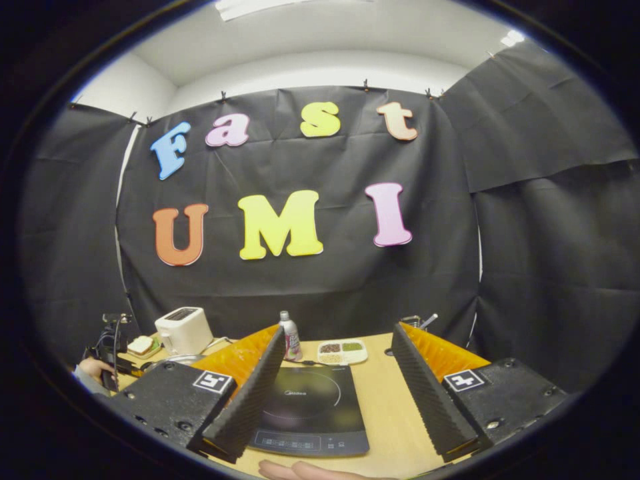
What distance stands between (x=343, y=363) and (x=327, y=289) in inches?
15.15

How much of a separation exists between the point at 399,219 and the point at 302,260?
45.7cm

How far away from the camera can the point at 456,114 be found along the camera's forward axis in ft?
2.675

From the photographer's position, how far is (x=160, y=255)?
0.864 m

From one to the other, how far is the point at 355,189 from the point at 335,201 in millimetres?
105

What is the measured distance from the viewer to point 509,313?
0.575m

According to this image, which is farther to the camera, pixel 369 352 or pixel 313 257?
pixel 313 257

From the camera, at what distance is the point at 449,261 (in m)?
0.851

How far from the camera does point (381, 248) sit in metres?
0.885

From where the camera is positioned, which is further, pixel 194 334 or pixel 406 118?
pixel 406 118

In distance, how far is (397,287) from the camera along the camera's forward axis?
87.8cm

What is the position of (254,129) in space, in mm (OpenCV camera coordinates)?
(-345, -637, 938)

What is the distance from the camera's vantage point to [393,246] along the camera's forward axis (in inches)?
34.77

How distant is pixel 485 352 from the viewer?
0.677 meters

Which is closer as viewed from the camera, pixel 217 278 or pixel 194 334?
pixel 194 334

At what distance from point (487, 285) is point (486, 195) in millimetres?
462

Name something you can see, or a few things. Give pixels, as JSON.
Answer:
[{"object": "cooktop", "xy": [311, 410]}]

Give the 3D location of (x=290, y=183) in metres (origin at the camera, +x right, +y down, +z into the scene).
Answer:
(-0.133, -0.282, 0.925)
